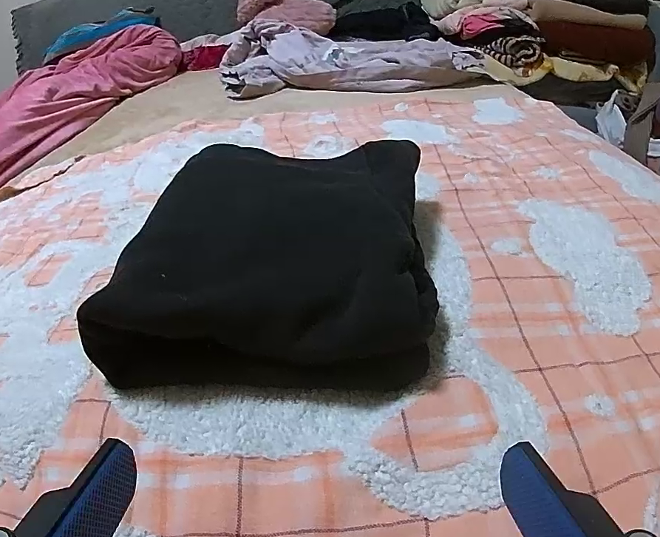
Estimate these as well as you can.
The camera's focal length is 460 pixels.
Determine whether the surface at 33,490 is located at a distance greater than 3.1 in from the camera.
Yes

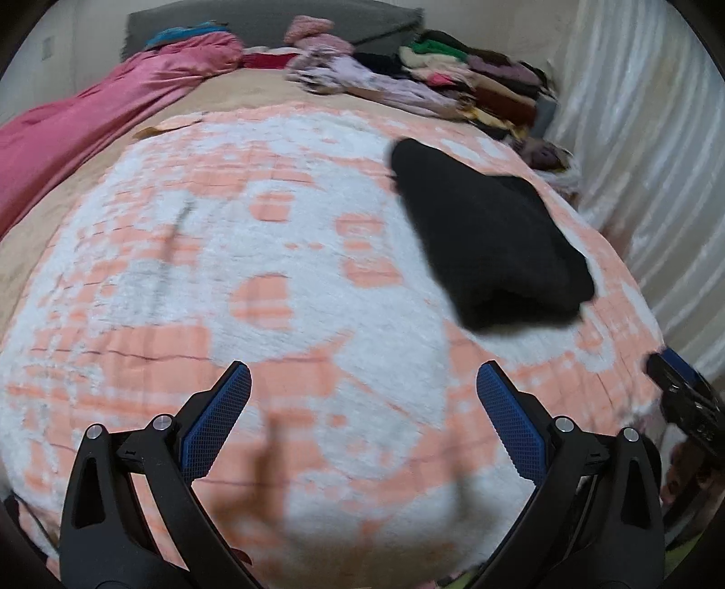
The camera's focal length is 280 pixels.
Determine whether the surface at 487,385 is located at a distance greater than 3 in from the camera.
Yes

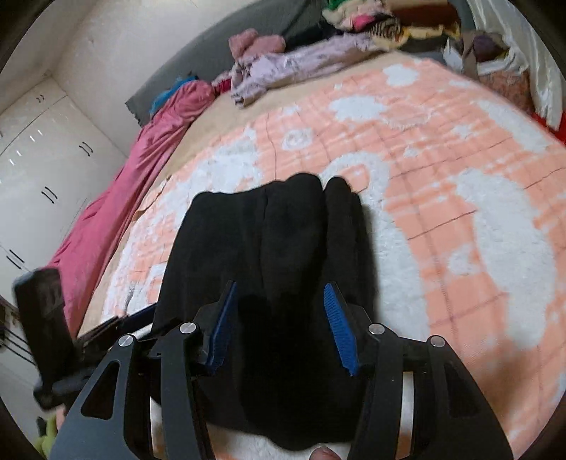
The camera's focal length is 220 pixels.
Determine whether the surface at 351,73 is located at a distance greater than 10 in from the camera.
Yes

